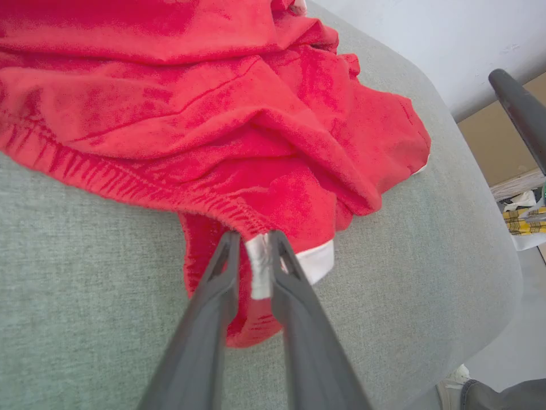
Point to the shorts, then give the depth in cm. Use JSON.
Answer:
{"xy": [198, 113], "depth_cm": 13.9}

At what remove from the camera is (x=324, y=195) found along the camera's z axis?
142 millimetres

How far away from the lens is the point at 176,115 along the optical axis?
134mm

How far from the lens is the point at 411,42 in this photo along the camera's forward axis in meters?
0.643

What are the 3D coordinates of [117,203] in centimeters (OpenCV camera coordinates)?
(-7.2, -0.1, 12.7)

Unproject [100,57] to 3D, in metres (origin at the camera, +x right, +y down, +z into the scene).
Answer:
(-0.084, -0.072, 0.129)

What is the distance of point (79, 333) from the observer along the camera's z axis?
108 millimetres

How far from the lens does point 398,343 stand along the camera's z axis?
0.208 m

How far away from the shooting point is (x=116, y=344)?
4.51 inches

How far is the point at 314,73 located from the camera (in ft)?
0.701

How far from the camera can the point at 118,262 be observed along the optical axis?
4.80 inches

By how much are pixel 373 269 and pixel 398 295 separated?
0.108ft

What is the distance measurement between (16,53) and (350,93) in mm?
204

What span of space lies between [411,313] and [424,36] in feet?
2.191

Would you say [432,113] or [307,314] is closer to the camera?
[307,314]

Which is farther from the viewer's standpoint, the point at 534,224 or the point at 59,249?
the point at 534,224

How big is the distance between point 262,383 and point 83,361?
0.272 ft

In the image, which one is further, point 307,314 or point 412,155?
point 412,155
